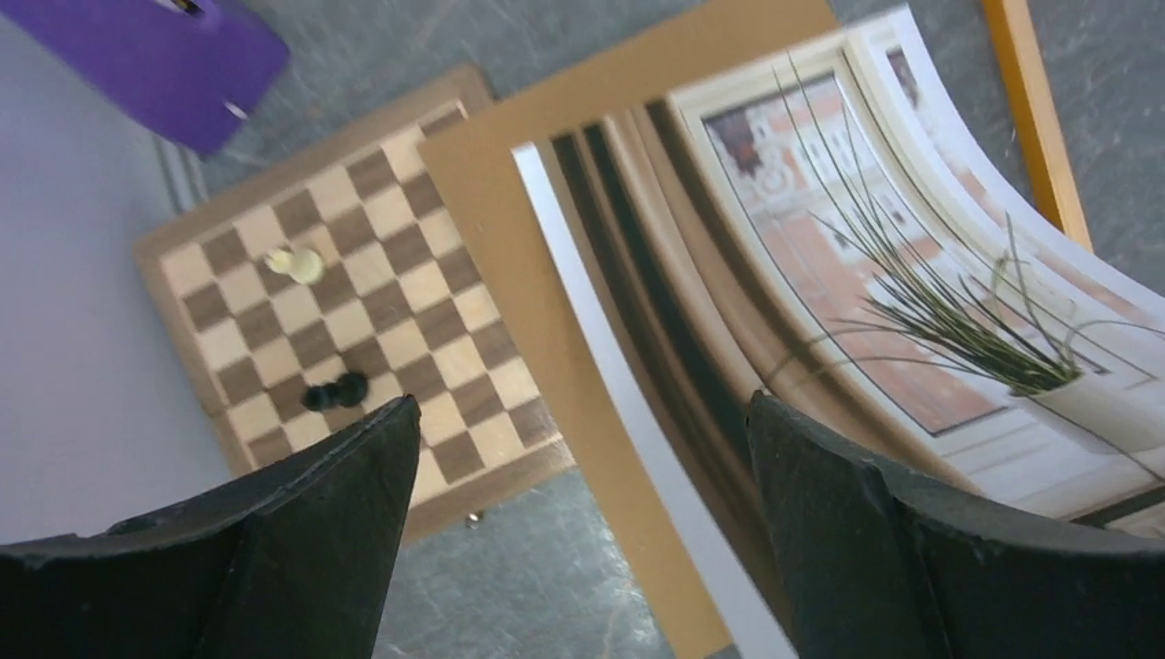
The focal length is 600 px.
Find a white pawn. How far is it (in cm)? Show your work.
Location: (297, 264)
Edge pixels: (268, 266), (323, 266)
Size in the image = 323 - 268 = 55 px
Physical size ≈ 3.6 cm
Distance from the camera = focal length · physical size / size in the image = 600 · 3.6 / 55 = 39.3 cm
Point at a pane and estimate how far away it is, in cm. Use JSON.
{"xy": [811, 172], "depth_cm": 39.9}
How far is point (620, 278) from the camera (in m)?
0.396
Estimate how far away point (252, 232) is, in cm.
42.5
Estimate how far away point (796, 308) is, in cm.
38.2
